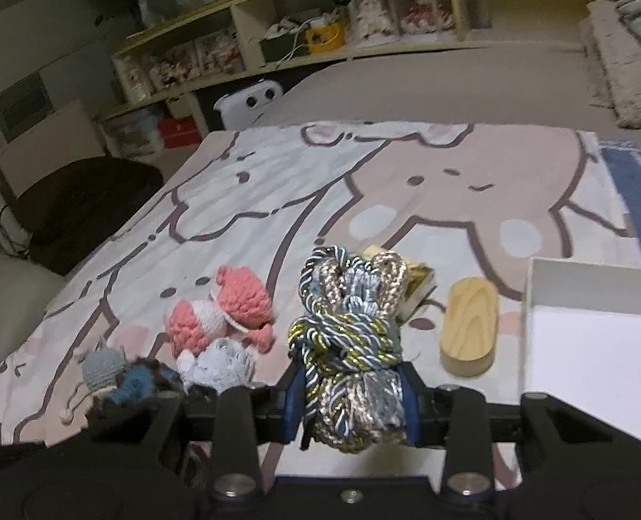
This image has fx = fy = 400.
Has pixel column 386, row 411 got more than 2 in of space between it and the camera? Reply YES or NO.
YES
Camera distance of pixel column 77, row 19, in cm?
Roughly 182.2 cm
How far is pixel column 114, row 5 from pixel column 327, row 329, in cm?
Roughly 288.0 cm
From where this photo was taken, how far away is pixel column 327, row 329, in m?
Roughly 0.137 m
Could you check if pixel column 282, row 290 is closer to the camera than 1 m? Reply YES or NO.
YES
